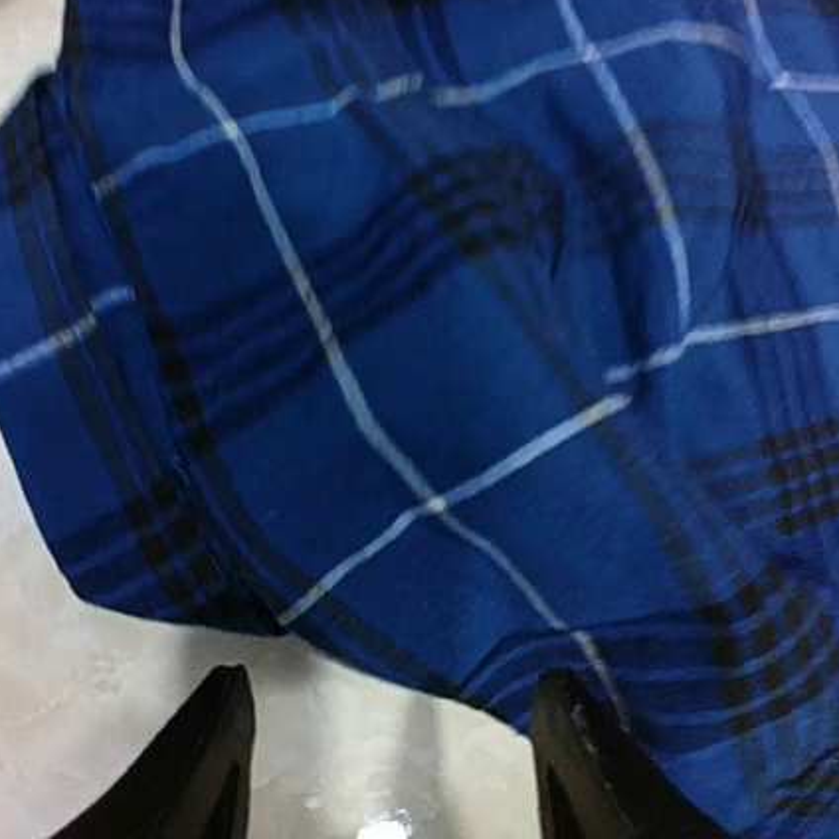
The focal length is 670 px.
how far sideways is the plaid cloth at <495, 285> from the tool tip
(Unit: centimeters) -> right 2.2
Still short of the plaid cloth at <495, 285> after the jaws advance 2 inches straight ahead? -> yes
